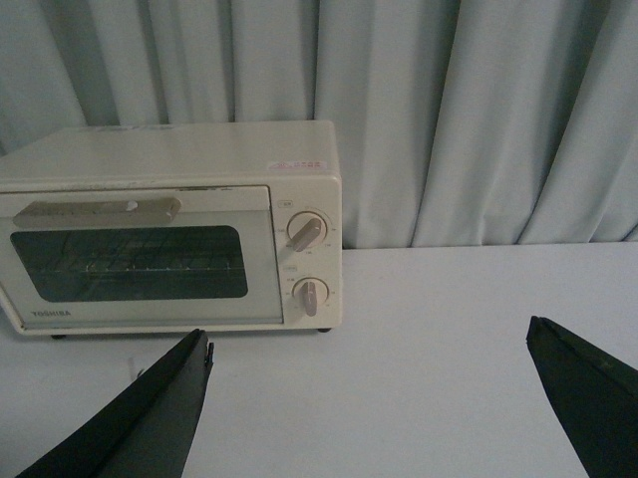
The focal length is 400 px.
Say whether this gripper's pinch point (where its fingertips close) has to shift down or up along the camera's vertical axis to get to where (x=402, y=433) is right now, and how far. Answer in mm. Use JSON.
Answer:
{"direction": "down", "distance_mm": 150}

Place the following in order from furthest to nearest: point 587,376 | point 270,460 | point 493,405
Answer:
1. point 493,405
2. point 270,460
3. point 587,376

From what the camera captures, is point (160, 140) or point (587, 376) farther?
point (160, 140)

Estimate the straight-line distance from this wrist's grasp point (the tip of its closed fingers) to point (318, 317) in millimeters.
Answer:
325

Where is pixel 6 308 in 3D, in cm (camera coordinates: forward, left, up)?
(41.0, 32.7, -6.7)

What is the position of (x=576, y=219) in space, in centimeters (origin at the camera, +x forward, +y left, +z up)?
(59.4, -38.8, 3.7)

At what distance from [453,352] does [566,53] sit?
0.389 m

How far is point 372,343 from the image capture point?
0.454 metres

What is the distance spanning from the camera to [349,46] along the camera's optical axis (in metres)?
0.459

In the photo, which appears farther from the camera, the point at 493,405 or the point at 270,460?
the point at 493,405

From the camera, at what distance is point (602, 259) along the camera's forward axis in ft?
1.933

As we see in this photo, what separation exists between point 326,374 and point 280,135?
0.267 metres

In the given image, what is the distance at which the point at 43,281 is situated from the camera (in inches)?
15.63

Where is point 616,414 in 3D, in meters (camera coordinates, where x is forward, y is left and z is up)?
(0.074, -0.056, -0.032)

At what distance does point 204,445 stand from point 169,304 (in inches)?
5.69

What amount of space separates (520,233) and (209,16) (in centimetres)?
53.0

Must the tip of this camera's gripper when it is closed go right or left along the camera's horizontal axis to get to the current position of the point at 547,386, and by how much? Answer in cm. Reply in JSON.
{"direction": "right", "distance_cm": 4.6}

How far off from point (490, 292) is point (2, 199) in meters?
0.548

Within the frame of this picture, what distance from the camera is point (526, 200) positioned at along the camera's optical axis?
57.9cm

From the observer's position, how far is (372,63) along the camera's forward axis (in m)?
0.466

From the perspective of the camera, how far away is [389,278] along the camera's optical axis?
560 millimetres

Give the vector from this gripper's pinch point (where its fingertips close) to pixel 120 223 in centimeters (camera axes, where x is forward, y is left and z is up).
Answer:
(22.8, 17.4, 3.9)

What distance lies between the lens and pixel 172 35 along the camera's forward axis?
0.454m

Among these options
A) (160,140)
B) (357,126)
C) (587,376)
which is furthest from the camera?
(357,126)

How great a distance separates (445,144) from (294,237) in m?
0.270

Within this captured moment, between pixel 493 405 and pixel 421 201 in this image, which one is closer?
pixel 493 405

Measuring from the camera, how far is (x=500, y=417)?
0.371 metres
